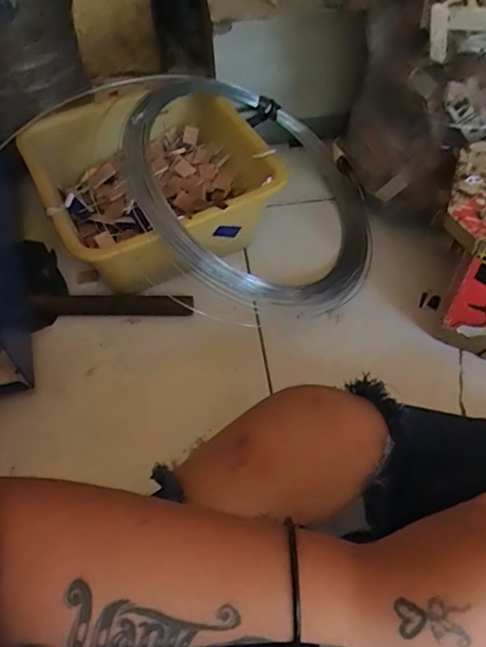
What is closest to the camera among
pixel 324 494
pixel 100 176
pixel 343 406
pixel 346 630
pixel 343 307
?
pixel 346 630

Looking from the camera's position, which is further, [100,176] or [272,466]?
[100,176]

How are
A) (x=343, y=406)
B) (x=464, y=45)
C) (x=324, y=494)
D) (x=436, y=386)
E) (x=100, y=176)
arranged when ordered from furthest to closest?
(x=100, y=176), (x=436, y=386), (x=464, y=45), (x=343, y=406), (x=324, y=494)

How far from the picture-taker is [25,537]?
0.245 m

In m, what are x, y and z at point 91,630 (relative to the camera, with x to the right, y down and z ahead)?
(-0.071, 0.143, 0.240)

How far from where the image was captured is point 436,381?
0.590 meters

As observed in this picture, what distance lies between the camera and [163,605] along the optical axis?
24.2cm

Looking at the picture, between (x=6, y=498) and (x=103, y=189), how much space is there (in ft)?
1.674

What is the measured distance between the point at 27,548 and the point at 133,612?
0.058m

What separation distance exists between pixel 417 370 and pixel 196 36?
2.623 ft

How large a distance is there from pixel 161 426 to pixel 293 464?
0.255 m

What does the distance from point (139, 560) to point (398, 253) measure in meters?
0.549

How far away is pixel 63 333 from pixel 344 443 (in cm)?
39.2

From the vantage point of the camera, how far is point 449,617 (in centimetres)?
22.5

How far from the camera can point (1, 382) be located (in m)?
0.568

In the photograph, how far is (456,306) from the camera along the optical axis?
21.44 inches

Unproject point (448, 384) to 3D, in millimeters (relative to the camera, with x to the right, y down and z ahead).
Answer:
(233, 69, 586)

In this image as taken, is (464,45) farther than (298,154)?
No

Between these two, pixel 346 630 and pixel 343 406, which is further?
pixel 343 406

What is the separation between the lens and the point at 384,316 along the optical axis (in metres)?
0.642

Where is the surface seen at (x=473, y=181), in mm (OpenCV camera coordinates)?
(231, -143, 518)

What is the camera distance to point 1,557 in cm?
24.3

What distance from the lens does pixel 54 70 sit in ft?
2.204
